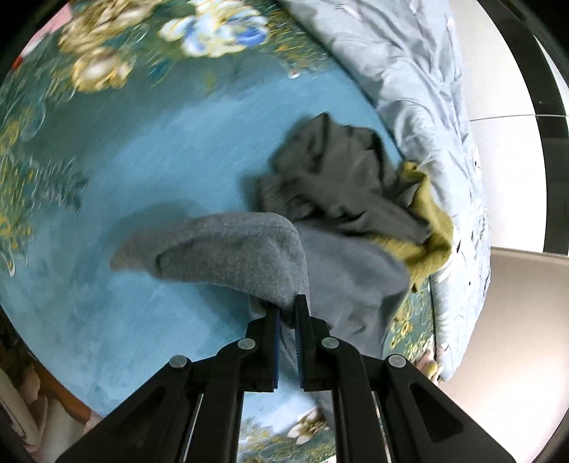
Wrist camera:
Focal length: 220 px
[request] Is a teal floral bedspread visible?
[reply] Yes
[request] Between the olive-yellow knit and the spot at pixel [159, 82], which is further from where the shot was taken? Tell me briefly. (Use 'N/A' if it's out of view.)
[reply] The olive-yellow knit is further away.
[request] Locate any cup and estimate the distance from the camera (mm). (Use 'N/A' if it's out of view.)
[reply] N/A
[request] Point to a grey garment. (Use 'N/A' if it's out of view.)
[reply] [228, 249]
